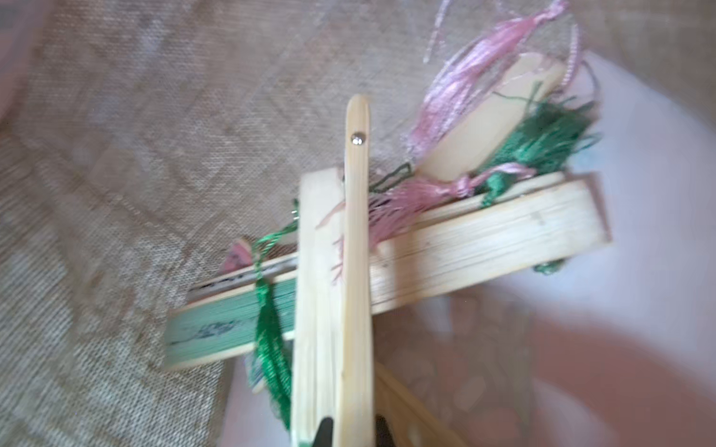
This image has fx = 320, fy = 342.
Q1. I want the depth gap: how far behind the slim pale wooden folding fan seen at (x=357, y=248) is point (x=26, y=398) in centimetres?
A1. 4.5 cm

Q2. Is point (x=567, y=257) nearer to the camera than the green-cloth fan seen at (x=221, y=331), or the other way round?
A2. point (x=567, y=257)

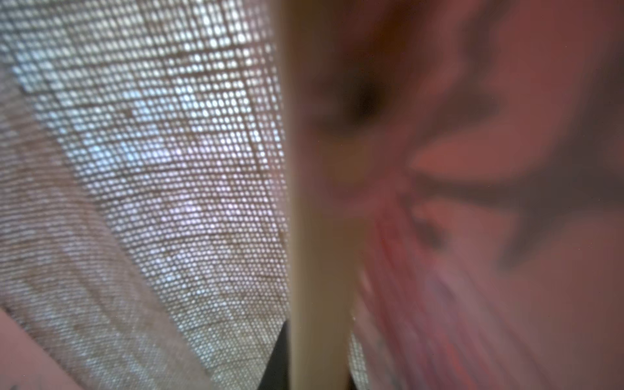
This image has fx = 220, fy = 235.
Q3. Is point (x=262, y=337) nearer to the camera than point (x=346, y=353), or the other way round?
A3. point (x=346, y=353)

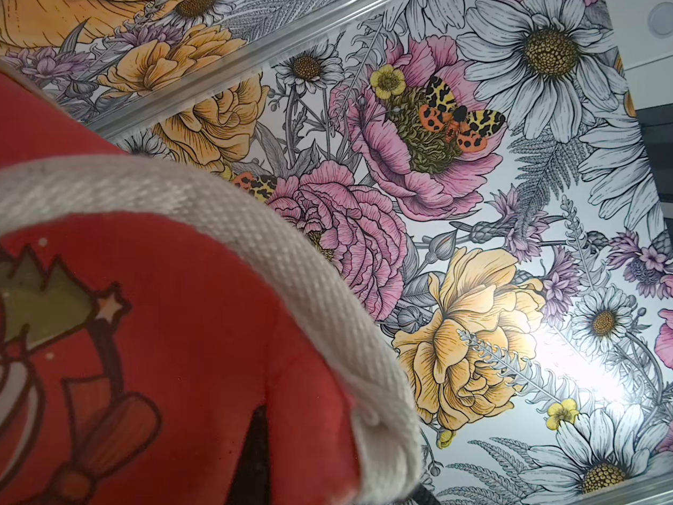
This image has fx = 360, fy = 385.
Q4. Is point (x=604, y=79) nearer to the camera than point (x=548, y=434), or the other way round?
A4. point (x=604, y=79)

